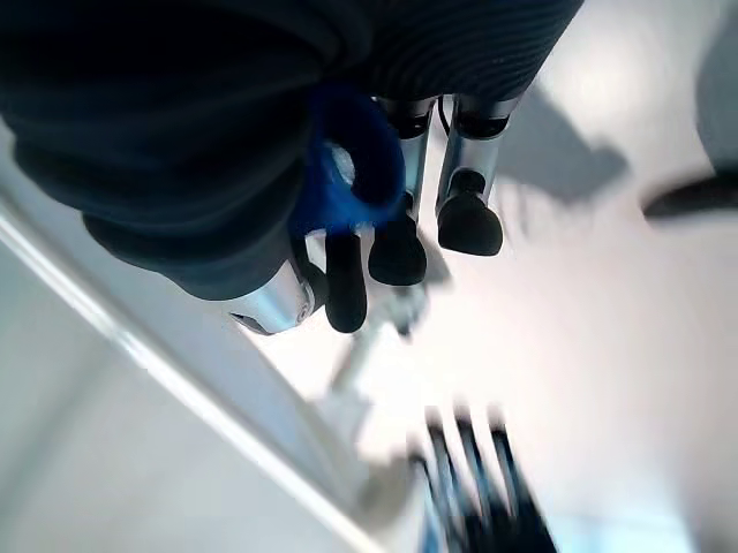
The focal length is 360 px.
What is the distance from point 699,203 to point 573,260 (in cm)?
18.4

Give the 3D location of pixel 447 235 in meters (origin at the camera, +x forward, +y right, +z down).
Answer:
(0.135, 0.036, -0.022)

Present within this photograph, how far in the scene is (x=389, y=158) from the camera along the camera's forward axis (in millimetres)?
100

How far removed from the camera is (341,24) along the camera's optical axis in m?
0.054

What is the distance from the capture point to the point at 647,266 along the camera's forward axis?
2.046 feet

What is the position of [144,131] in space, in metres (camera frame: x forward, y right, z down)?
(0.045, -0.025, -0.020)

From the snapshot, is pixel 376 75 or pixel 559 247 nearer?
pixel 376 75

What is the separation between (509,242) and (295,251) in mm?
651

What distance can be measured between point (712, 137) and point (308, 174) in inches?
25.77

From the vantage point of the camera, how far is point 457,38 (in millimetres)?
85

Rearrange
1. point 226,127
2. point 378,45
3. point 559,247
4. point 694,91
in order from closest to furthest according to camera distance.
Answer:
point 226,127
point 378,45
point 694,91
point 559,247

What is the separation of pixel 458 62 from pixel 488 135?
4.4cm

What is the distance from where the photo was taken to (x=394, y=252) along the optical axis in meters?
0.141

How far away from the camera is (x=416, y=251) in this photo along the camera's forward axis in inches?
5.75

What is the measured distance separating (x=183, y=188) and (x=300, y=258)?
0.060m

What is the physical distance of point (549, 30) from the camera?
0.260ft

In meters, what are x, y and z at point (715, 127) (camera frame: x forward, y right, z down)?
(0.475, 0.481, -0.221)

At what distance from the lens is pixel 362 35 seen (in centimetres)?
6.2

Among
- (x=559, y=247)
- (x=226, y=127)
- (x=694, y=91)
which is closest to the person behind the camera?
(x=226, y=127)

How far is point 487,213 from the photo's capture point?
13.0cm

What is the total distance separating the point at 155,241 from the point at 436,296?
780 millimetres

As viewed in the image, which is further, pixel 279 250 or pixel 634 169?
pixel 634 169

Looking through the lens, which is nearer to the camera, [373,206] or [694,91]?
[373,206]
